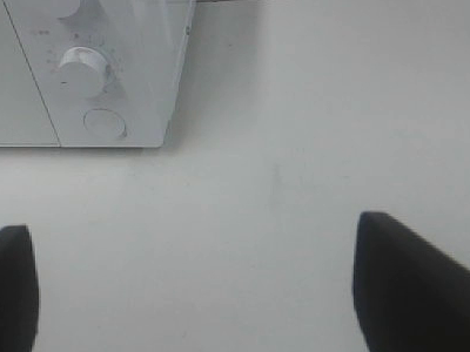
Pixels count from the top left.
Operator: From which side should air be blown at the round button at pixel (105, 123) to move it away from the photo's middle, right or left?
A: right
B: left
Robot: A
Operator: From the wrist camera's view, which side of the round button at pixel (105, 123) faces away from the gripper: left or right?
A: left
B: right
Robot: A
